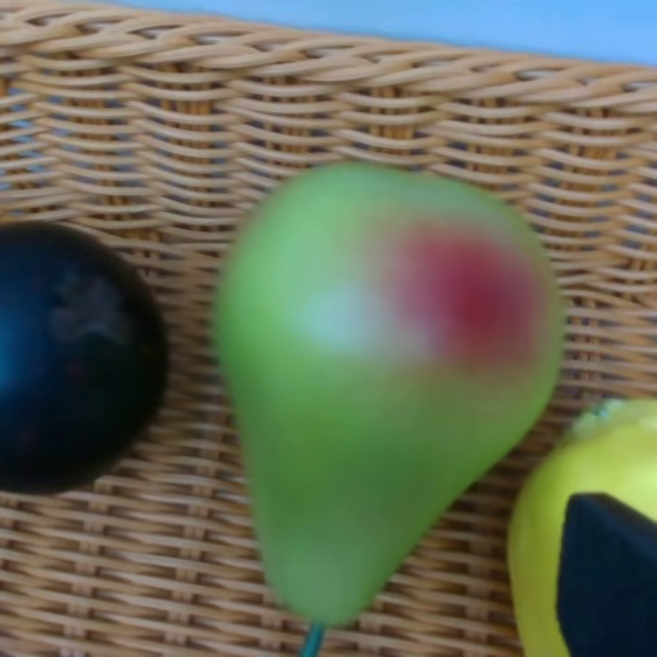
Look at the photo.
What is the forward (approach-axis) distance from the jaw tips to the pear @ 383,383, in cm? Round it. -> Moving straight along its axis, the tool tip reaches the level of the pear @ 383,383 after 5 cm.
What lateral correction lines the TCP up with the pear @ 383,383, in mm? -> The side offset from the fingertips to the pear @ 383,383 works out to 28 mm to the right.
